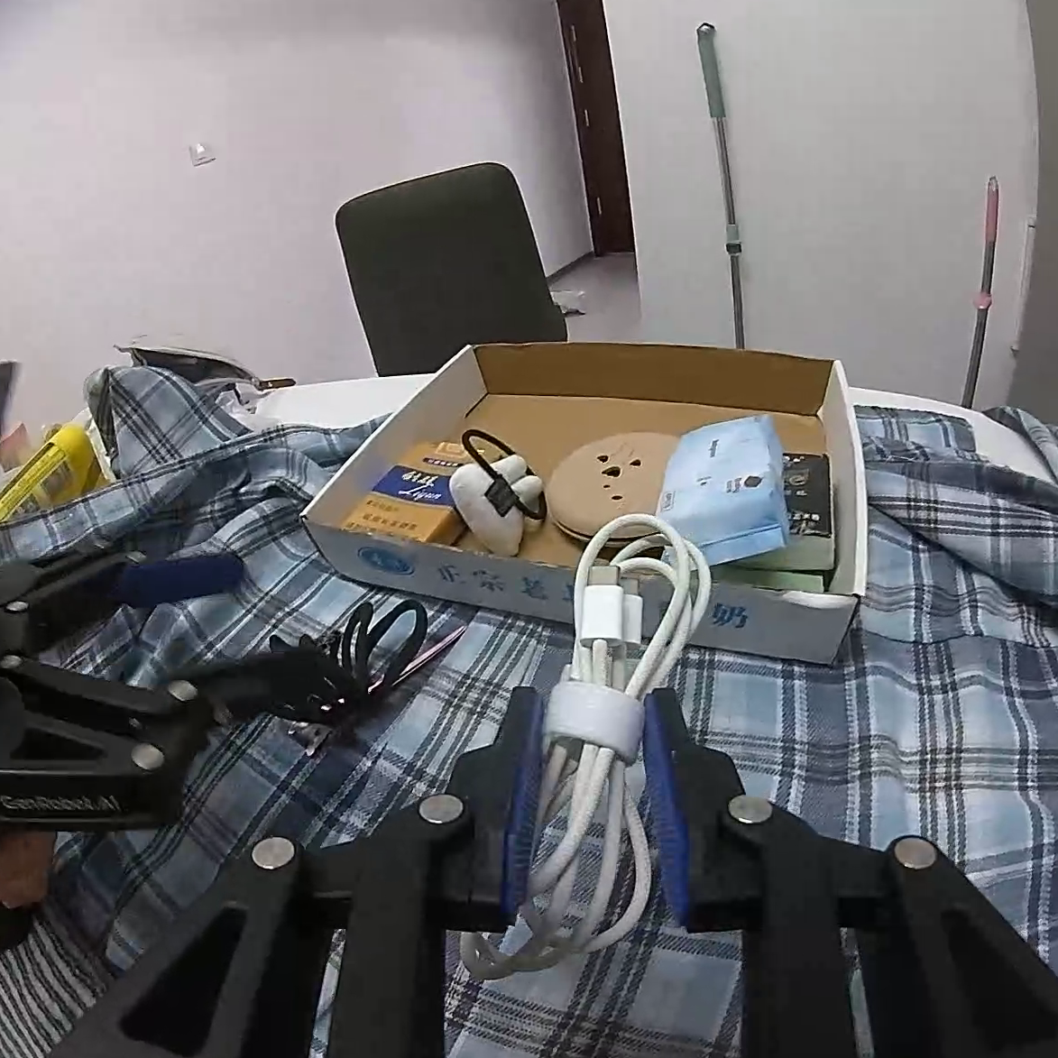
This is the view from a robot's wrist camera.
Operator: Not the length, the width: how wide is the light-blue tissue pack? (in inches) Reply in plain English.
Robot: I'd estimate 1.7 in.
Operator: Identify the one closer to the camera: the cardboard box or the light-blue tissue pack. Reply in plain English.
Robot: Pretty sure it's the light-blue tissue pack.
